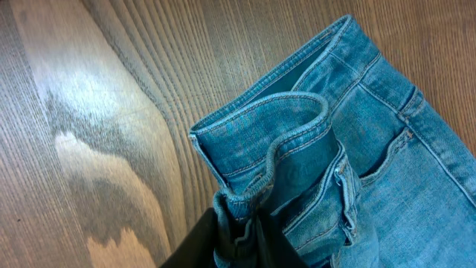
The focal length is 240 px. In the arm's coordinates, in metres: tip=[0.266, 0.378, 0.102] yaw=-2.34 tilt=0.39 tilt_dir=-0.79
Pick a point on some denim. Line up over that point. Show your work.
Denim: pixel (369, 204)
Spot straight below the gripper: (236, 168)
Gap right in the picture ~ 0.109 m
Gap up in the picture ~ -0.029 m
Picture right, in the arm's axes = (cos(yaw), sin(yaw)) = (cos(-2.34), sin(-2.34)) = (-0.696, -0.718)
Picture up, in the arm's axes = (-sin(yaw), cos(yaw)) = (0.718, -0.696)
Move = gap right * picture right + gap up * picture up = 0.109 * (-0.696, -0.718) + (-0.029) * (0.718, -0.696) = (-0.097, -0.058) m
New position = tip + move = (0.266, 0.378) + (-0.097, -0.058) = (0.169, 0.320) m
Distance to move = sqrt((-0.097)**2 + (-0.058)**2) = 0.113 m
Already lined up (within 0.02 m)? 0.113 >= 0.02, so no
